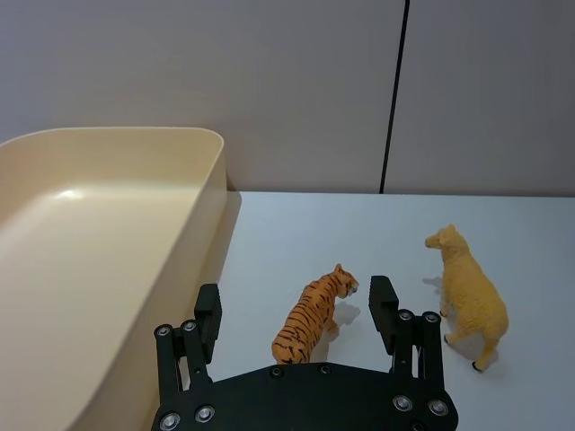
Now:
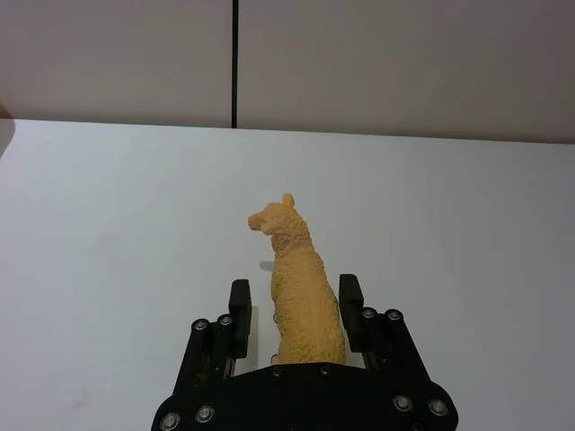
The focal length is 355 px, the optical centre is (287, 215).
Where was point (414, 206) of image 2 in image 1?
[538, 245]
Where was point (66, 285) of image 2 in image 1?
[295, 289]
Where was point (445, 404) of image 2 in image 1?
on the gripper
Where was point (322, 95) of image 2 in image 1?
[449, 166]
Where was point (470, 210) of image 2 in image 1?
out of view
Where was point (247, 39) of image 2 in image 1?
[397, 132]
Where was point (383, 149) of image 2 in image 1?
[502, 204]
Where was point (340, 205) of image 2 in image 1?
[474, 244]
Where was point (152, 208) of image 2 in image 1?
[338, 245]
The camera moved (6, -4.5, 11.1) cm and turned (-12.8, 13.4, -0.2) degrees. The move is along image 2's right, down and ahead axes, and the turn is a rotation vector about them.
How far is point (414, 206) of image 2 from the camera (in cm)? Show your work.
Same point in image 1: (538, 245)
Lens distortion: small
Without the rotation = (538, 245) rotated by (12.8, -13.4, 0.2) degrees = (430, 167)
Parallax in y = 167 - 206 = -39 px
Pixels from centre = 167 - 215 = -48 px
Depth = (focal length × move down - pixels from centre × move ahead) / parallax = (355 × (-4.5) - (-48) × 11.1) / (-39) = (-1597.5 - (-532.8)) / (-39) = -1064.7 / (-39) = 27.3 cm
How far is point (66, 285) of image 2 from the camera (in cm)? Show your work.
Same point in image 1: (295, 289)
Lens distortion: small
Without the rotation = (295, 289) rotated by (12.8, -13.4, 0.2) degrees = (211, 209)
Parallax in x = 211 - 66 = 145 px
Pixels from centre = 211 - 287 = -76 px
Depth = (focal length × move right - pixels from centre × move ahead) / parallax = (355 × 6 - (-76) × 11.1) / 145 = (2130 - (-843.6)) / 145 = 2973.6 / 145 = 20.5 cm
